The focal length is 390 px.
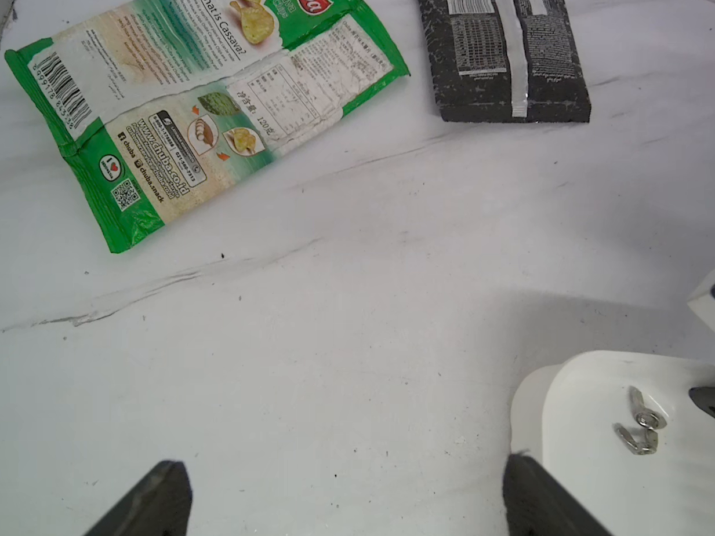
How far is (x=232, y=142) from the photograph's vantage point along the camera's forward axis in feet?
0.99

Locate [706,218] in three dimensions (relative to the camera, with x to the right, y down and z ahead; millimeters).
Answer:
(326, -46, 395)

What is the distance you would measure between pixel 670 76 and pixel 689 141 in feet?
0.23

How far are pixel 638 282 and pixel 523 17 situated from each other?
0.25 metres

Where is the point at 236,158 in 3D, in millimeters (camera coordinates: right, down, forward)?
(-98, -83, 302)

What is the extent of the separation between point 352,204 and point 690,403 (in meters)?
0.28

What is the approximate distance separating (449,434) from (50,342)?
302 mm

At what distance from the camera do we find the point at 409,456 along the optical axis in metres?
0.30

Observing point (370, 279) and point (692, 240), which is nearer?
point (370, 279)

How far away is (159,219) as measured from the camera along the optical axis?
282 millimetres

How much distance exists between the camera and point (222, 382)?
0.28 m

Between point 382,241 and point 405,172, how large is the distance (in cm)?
6.4

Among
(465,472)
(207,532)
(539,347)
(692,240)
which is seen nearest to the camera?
(207,532)

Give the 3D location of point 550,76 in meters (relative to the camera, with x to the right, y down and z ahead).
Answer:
(0.178, -0.168, 0.372)

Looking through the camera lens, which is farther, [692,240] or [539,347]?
[692,240]

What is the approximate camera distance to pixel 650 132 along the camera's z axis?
1.323ft

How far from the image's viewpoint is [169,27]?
310mm

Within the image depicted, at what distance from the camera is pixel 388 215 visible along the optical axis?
13.19 inches

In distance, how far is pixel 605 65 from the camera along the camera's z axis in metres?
0.41

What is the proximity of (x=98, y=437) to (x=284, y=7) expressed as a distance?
35.8 cm

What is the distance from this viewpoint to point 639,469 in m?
0.32

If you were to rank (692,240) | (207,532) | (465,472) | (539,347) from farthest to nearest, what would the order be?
(692,240)
(539,347)
(465,472)
(207,532)

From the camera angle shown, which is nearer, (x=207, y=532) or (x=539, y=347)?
(x=207, y=532)
